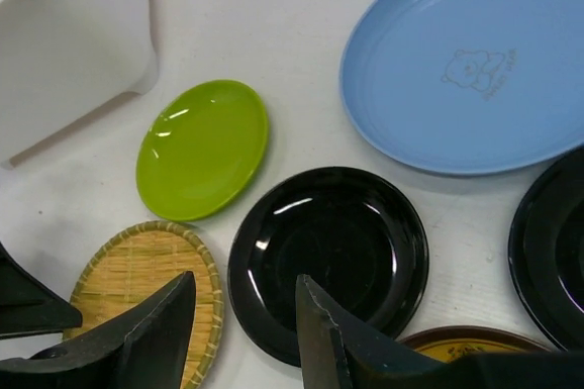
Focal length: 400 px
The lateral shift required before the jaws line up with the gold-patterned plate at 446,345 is 11.7 cm right.
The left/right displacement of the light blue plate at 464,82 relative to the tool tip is 15.8 cm right.
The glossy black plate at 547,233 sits 19.2 cm from the gripper's fingertips.
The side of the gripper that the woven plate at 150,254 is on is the left.
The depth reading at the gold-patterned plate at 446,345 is 23.6 cm.
